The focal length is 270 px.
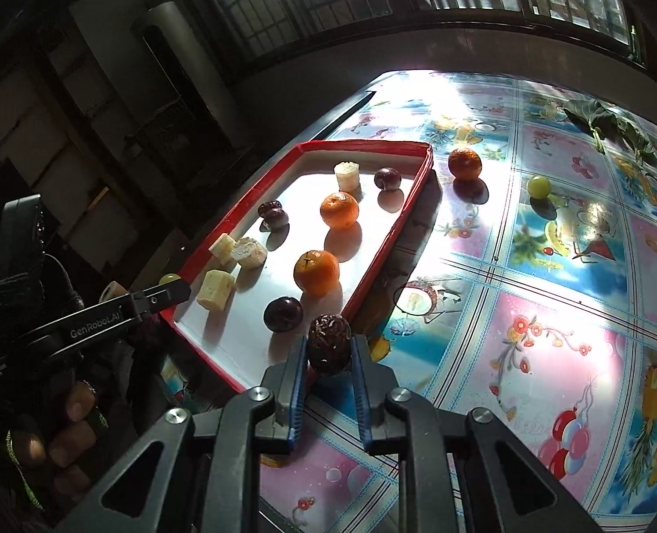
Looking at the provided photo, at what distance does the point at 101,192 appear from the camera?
129.2 centimetres

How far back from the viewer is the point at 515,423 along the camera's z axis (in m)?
0.113

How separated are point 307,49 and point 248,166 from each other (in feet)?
2.714

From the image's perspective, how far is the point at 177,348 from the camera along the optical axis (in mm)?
246

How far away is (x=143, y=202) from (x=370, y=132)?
1792 mm

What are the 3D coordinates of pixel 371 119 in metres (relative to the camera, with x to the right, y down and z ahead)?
(0.075, -0.258, 0.421)

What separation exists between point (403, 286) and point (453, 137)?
24.7cm

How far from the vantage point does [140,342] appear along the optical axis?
9.02 inches

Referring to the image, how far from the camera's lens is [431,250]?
21.4 cm

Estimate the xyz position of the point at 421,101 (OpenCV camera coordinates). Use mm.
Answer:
(173, -308, 413)

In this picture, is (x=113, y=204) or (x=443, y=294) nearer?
(x=443, y=294)

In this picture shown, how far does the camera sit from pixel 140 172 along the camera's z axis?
1383 millimetres

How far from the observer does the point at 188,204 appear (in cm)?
158.5

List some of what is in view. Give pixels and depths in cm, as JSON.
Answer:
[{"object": "wrinkled red date", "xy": [329, 344], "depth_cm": 11.8}, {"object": "worktop", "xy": [550, 321], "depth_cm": 13.9}]

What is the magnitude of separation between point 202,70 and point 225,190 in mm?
956

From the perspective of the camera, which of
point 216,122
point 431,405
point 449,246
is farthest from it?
point 216,122

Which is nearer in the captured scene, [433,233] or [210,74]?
[433,233]

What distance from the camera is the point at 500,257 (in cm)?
18.5
